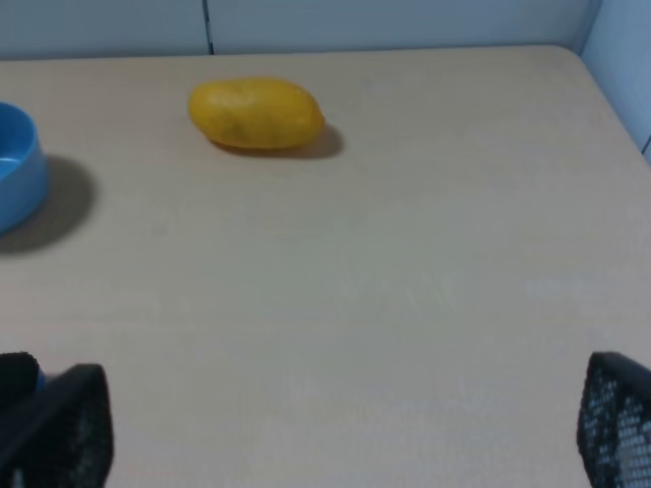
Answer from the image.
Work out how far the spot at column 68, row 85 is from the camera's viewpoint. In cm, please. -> 61.7 centimeters
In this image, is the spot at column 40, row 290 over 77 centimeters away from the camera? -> no
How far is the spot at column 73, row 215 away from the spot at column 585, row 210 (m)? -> 0.423 meters
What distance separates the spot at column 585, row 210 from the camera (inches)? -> 20.7 inches
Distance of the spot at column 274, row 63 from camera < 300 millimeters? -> no
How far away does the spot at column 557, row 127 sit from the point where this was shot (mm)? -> 599 millimeters
